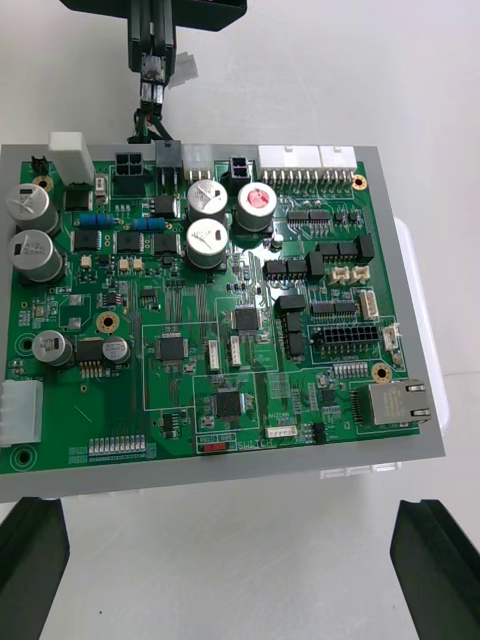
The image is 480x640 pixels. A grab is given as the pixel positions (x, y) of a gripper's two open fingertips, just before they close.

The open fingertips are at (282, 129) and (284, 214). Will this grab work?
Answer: No

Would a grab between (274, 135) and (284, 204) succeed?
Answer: No

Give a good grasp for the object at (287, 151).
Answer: [[238, 149], [371, 183]]

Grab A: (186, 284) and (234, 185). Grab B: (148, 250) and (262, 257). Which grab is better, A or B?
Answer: B

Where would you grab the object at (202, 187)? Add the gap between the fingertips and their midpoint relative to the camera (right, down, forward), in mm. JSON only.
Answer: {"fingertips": [[203, 301], [208, 167]], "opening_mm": 69, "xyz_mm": [-13, -41, 180]}

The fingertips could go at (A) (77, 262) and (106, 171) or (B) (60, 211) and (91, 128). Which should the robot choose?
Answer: B

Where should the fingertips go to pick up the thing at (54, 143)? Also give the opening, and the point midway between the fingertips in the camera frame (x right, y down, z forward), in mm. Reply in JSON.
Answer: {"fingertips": [[10, 165], [140, 171]], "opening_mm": 58, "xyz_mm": [-73, -70, 179]}

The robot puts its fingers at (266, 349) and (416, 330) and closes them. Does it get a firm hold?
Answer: Yes

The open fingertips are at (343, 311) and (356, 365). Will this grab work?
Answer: Yes

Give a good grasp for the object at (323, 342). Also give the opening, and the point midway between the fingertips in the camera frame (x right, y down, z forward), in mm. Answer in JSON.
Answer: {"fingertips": [[285, 335], [398, 342]], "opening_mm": 52, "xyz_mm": [49, 8, 175]}

